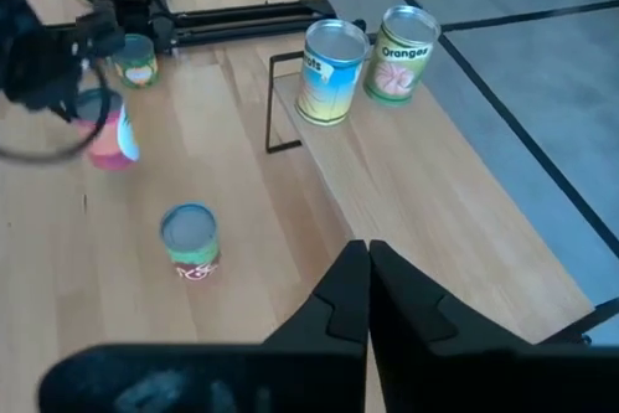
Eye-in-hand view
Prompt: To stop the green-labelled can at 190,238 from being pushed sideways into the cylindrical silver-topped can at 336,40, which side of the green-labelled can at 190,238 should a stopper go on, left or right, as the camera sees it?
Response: Right.

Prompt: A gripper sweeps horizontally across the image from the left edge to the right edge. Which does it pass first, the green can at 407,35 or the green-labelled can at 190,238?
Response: The green-labelled can.

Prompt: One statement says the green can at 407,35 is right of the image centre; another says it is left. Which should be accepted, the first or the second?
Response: The first.

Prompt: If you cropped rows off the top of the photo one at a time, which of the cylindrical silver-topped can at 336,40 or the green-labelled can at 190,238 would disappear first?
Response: The cylindrical silver-topped can.

